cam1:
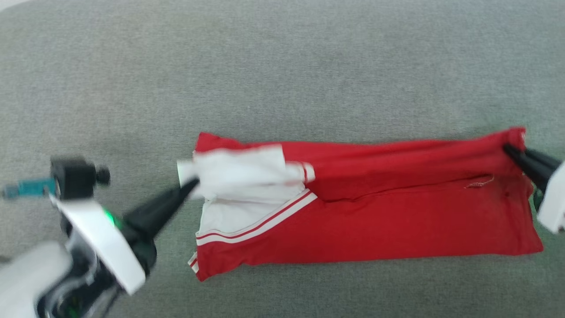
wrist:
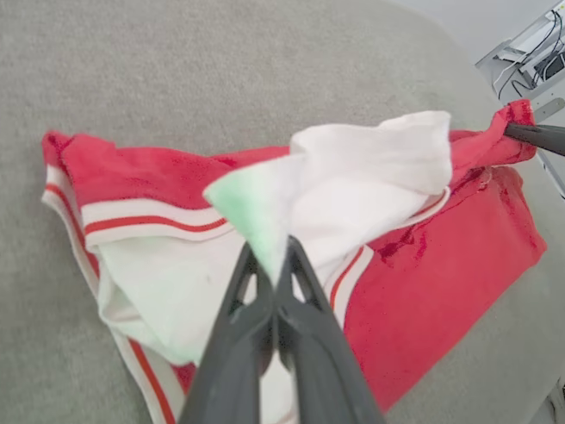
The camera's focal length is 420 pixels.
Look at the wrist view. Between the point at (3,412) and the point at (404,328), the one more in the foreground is the point at (3,412).
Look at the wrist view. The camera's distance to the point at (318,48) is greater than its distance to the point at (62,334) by 19.3 cm.
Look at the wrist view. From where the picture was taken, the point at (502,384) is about 31.3 cm away.
